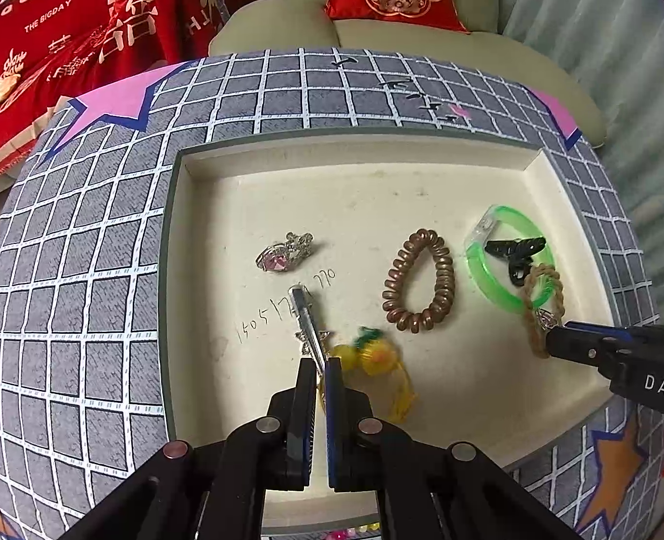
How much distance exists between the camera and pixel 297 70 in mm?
258

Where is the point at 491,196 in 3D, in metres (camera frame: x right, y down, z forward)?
(0.127, -0.060, 0.209)

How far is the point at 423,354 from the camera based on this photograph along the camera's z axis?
0.155 metres

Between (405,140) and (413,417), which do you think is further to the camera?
(405,140)

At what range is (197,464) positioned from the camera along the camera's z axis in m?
0.058

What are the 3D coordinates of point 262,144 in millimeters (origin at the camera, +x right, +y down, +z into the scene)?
(-43, -79, 172)

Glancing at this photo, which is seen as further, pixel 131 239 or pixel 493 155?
pixel 493 155

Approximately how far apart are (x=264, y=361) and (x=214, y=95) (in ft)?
0.805

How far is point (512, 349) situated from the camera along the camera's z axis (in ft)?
0.527

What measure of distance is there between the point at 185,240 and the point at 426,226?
15.1 cm

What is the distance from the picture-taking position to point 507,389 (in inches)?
5.94

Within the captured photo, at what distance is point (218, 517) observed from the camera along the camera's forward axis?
0.126ft

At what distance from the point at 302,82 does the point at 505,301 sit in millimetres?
256

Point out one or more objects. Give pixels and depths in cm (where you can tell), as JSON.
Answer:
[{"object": "brown coil hair tie", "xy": [420, 280]}, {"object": "cream tray", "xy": [366, 177], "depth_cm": 20.0}, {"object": "silver hair clip", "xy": [308, 320], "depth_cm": 15.2}, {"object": "green bangle", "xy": [506, 260]}, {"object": "yellow charm", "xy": [374, 354], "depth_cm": 14.4}, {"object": "grey grid-pattern cloth", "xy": [76, 298], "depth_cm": 15.0}]

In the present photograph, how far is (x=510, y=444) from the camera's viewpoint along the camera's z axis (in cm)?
13.4

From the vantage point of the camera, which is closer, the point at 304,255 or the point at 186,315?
the point at 186,315

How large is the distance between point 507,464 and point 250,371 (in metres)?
0.154

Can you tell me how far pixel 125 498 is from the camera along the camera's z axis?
0.038 m
